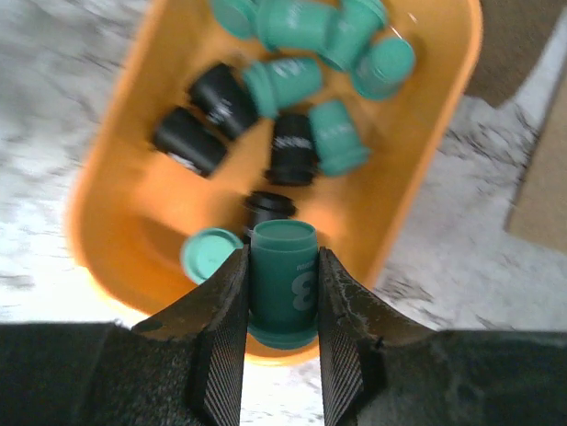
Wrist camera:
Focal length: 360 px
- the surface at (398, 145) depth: 0.23 meters
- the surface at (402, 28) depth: 0.24 meters
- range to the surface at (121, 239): 0.22 meters
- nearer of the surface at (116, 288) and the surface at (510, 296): the surface at (116, 288)
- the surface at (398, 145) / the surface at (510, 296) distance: 0.15 meters
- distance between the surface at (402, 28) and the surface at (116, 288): 0.24 meters
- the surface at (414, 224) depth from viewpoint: 0.26 meters
